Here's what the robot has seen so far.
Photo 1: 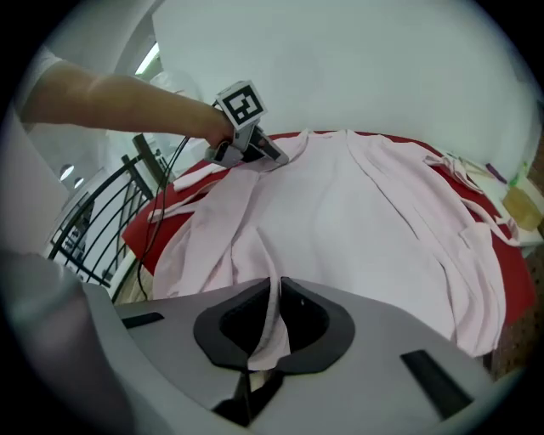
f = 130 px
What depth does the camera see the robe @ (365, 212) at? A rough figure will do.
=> Roughly 170 millimeters.
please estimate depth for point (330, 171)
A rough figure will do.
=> It's 254 millimeters away.
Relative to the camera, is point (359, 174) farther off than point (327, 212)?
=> Yes
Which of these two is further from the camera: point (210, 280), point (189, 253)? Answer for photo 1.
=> Looks like point (189, 253).
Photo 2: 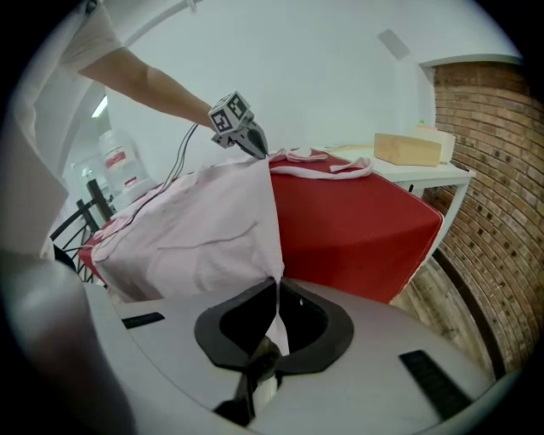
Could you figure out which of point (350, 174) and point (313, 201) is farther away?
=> The more distant is point (350, 174).
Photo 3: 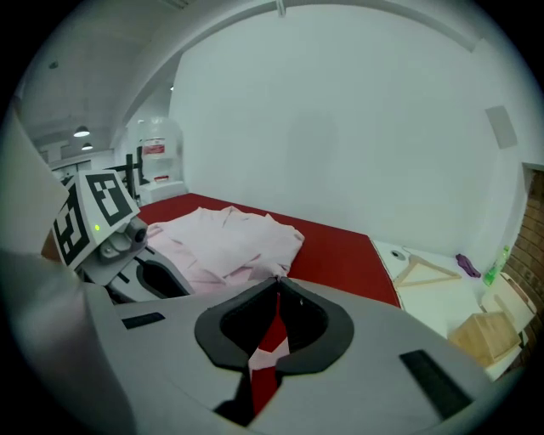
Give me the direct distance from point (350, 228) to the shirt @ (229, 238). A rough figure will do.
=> That's roughly 507 millimeters.
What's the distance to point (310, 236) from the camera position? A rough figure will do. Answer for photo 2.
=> It's about 134 millimeters away.
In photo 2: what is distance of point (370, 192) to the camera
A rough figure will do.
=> Close to 182 millimeters.
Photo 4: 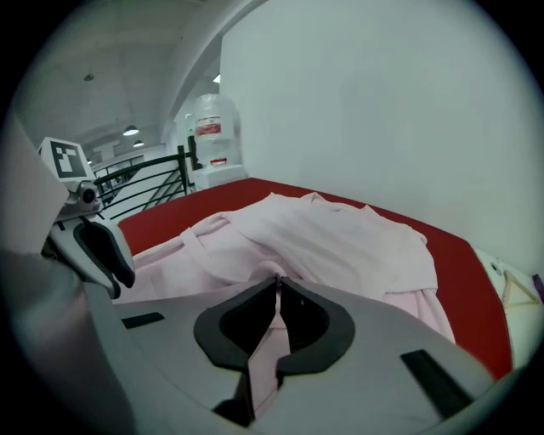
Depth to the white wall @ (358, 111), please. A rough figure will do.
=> About 344 millimeters from the camera.
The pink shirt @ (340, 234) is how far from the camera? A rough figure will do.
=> The depth is 267 millimeters.
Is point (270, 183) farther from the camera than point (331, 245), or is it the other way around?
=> Point (270, 183) is further.
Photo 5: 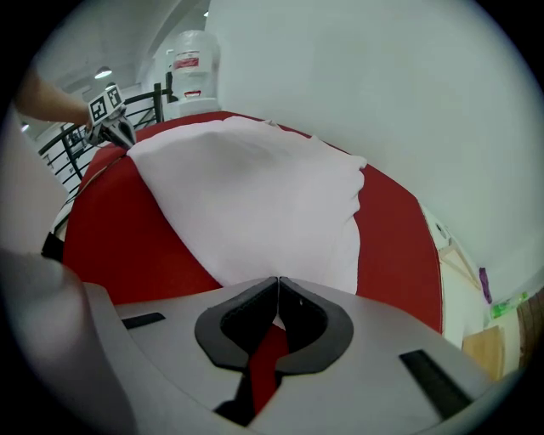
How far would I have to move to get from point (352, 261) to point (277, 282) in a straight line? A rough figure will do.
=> That's roughly 87 millimeters.
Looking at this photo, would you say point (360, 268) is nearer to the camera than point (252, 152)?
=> Yes
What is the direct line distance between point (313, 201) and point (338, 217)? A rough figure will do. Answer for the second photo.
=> Around 49 millimeters, point to point.
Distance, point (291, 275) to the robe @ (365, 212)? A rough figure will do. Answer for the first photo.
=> Around 141 millimeters.
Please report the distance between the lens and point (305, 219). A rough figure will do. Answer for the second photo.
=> The camera is 158 millimeters from point (305, 219).
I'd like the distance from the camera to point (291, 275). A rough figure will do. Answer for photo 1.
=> Close to 130 millimeters.
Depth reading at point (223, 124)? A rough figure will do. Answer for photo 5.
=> Its depth is about 374 millimeters.
